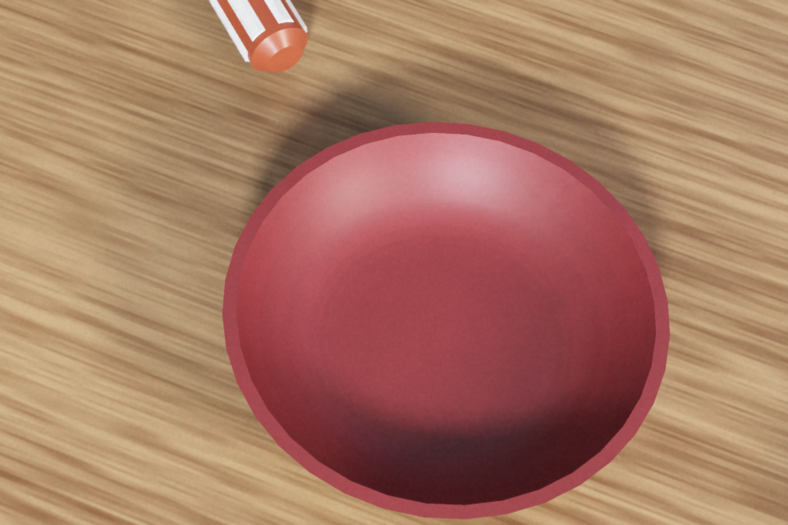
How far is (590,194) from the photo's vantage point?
0.371 metres

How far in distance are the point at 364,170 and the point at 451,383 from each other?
0.173 feet

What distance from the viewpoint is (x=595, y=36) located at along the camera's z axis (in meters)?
0.417

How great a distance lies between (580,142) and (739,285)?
0.170 feet

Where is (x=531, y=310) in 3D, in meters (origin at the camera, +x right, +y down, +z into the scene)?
(0.031, 0.011, 0.373)

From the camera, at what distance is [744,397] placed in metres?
0.370

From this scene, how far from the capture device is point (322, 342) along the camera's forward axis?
366mm

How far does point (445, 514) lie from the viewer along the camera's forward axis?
33.1 cm

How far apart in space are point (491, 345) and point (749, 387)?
59 millimetres

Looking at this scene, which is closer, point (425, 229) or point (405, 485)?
point (405, 485)

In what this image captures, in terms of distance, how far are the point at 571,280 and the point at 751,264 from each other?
4.5cm

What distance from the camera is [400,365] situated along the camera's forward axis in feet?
1.195

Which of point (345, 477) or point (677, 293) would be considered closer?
point (345, 477)

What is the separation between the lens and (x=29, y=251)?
14.87 inches

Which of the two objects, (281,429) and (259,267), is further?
(259,267)

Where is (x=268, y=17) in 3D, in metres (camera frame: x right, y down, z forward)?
(-0.030, -0.058, 0.395)

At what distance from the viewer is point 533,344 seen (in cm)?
36.9
